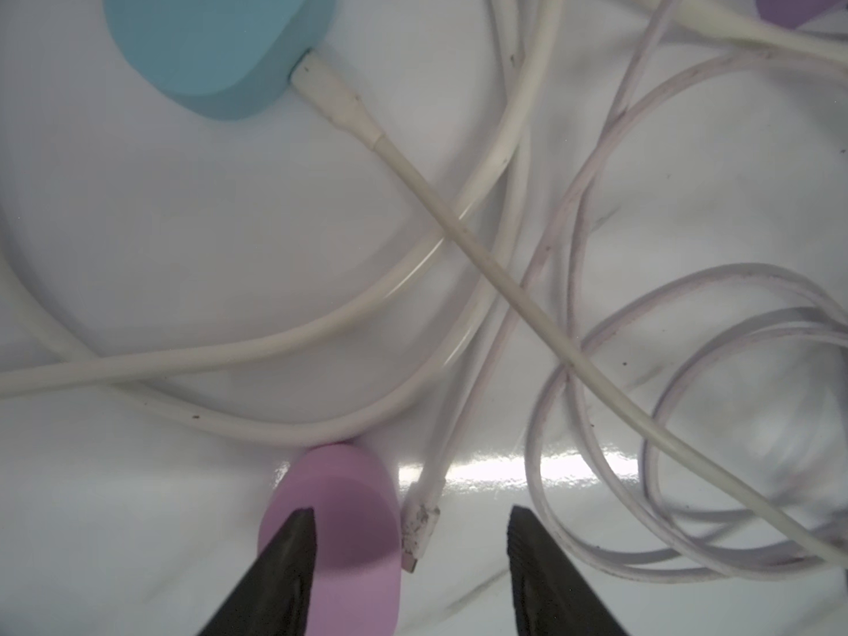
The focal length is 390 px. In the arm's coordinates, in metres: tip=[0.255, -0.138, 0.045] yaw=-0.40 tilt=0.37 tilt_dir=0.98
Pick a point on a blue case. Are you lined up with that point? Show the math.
Blue case: pixel (213, 37)
Going straight down, the gripper lands at: (406, 464)
Offset right in the picture ≈ -0.044 m
Offset up in the picture ≈ 0.109 m
Picture right, in the arm's axes = (cos(yaw), sin(yaw)) = (cos(-0.40), sin(-0.40)) = (0.921, -0.389)
Picture up, in the arm's axes = (-sin(yaw), cos(yaw)) = (0.389, 0.921)
Move = offset right × picture right + offset up × picture up = -0.044 × (0.921, -0.389) + 0.109 × (0.389, 0.921) = (0.002, 0.118) m
New position = tip + move = (0.255, -0.138) + (0.002, 0.118) = (0.257, -0.020) m
Distance to move = √(0.002² + 0.118²) = 0.118 m
Lined up (within 0.02 m)? 0.118 ≥ 0.02, so no
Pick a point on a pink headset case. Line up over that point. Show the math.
Pink headset case: pixel (339, 533)
Going straight down, the gripper lands at: (406, 464)
Offset right in the picture ≈ -0.019 m
Offset up in the picture ≈ -0.003 m
Picture right, in the arm's axes = (cos(yaw), sin(yaw)) = (cos(-0.40), sin(-0.40)) = (0.921, -0.389)
Picture up, in the arm's axes = (-sin(yaw), cos(yaw)) = (0.389, 0.921)
Move = offset right × picture right + offset up × picture up = -0.019 × (0.921, -0.389) + (-0.003) × (0.389, 0.921) = (-0.019, 0.005) m
New position = tip + move = (0.255, -0.138) + (-0.019, 0.005) = (0.236, -0.133) m
Distance to move = √((-0.019)² + 0.005²) = 0.01965 m
Lined up before the move (within 0.02 m)? 0.01965 < 0.02, so yes
